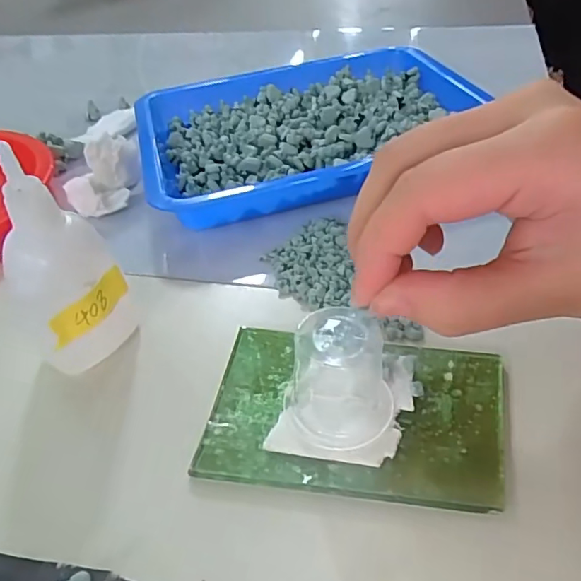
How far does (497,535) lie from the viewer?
6.44 inches

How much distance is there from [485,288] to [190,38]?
54.4cm

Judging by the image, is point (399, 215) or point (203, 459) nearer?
point (399, 215)

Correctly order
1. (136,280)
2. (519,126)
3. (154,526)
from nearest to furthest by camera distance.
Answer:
(519,126)
(154,526)
(136,280)

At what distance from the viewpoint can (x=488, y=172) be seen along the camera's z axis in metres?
0.145

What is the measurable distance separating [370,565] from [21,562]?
0.108 meters

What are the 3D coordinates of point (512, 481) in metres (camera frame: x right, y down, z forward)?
(0.071, 0.061, 0.173)

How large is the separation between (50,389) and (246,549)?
0.105 meters

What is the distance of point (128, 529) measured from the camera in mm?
175

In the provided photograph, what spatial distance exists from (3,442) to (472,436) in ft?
0.560

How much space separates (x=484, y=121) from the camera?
15.5 cm

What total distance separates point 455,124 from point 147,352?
0.153 metres

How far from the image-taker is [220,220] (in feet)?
0.972

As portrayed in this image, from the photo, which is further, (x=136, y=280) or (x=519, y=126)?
(x=136, y=280)

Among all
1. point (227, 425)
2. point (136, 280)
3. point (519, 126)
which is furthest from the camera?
point (136, 280)

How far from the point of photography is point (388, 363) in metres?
0.206

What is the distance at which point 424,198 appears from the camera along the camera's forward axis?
151mm

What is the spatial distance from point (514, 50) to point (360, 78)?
0.537 feet

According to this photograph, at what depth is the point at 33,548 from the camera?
17.3cm

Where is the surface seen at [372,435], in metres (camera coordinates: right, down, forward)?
(0.028, 0.049, 0.185)

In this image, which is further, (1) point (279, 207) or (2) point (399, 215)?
(1) point (279, 207)

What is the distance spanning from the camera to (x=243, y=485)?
0.599 ft

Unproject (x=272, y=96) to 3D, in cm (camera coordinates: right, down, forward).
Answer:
(-1.3, -13.7, 38.3)
